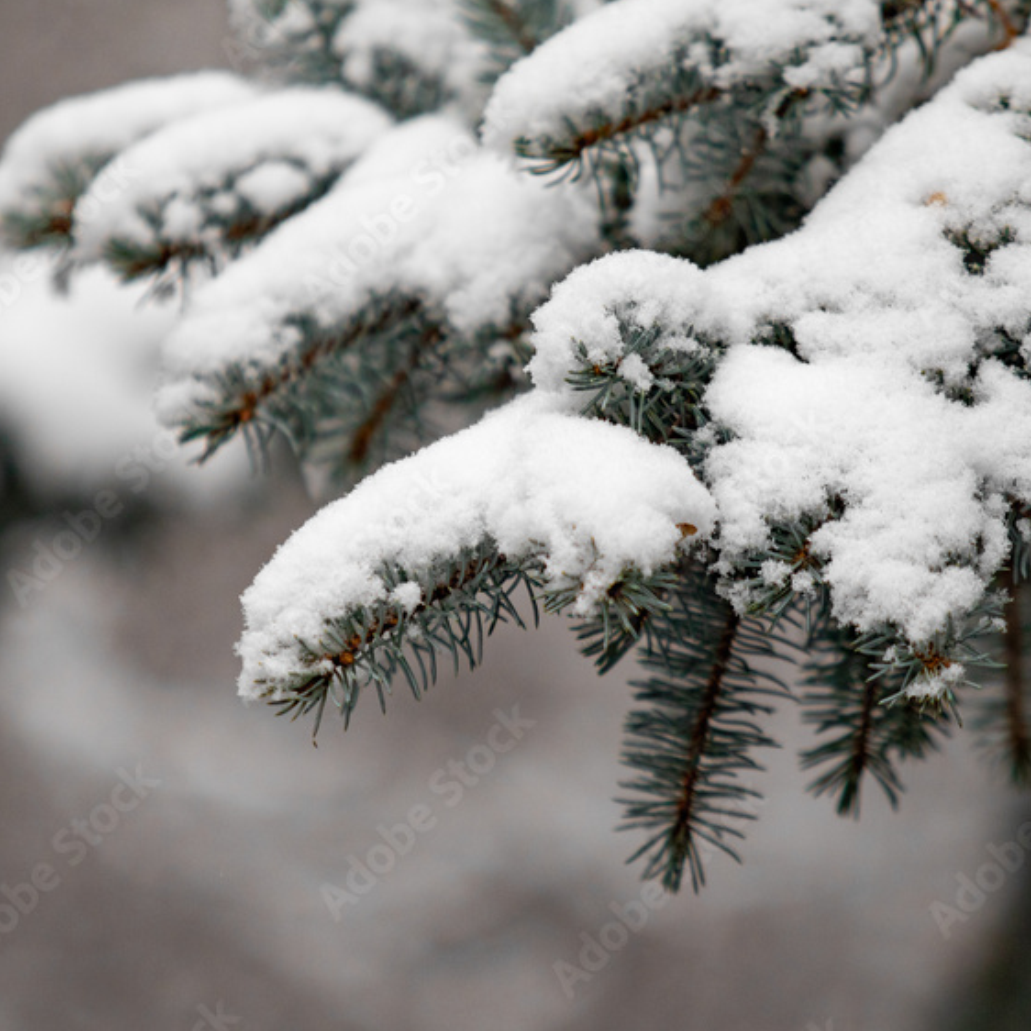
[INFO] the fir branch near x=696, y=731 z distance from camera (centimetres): 36
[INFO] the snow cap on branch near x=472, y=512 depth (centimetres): 29
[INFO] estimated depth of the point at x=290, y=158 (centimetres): 44
